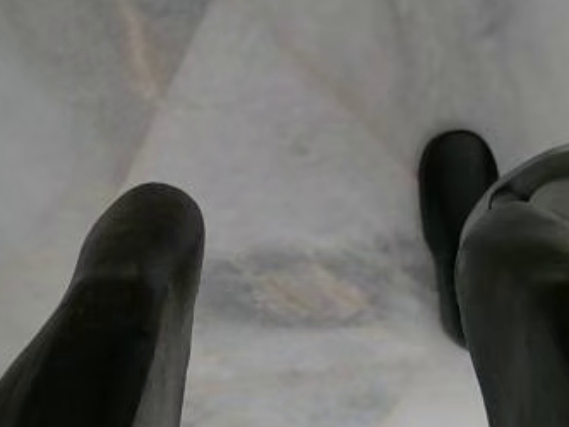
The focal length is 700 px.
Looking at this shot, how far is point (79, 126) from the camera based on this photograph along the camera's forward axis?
0.64 meters

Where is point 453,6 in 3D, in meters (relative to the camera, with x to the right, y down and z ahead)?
(0.146, -0.180, 0.601)

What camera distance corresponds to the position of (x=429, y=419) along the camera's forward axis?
65.4 centimetres

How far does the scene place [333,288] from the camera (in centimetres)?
64.1

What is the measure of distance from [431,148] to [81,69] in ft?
1.06

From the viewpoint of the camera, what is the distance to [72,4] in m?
0.62

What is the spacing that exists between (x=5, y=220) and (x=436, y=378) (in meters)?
0.43

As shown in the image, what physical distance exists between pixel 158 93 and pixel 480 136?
290 millimetres

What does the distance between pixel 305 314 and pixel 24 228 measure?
0.911 ft

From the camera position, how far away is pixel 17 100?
641mm

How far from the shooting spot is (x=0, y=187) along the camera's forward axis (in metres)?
0.66

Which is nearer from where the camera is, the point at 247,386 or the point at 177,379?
the point at 177,379

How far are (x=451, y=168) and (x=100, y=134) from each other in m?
0.32

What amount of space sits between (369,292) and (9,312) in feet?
1.14

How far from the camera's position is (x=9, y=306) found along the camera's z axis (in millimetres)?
673

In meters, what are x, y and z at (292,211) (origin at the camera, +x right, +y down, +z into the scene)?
(0.007, -0.002, 0.634)

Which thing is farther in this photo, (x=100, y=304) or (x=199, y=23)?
(x=199, y=23)

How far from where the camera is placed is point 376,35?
1.993ft

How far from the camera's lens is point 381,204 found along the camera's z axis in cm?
62.8

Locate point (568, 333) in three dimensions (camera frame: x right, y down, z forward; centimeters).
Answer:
(2.8, 1.2, 6.9)
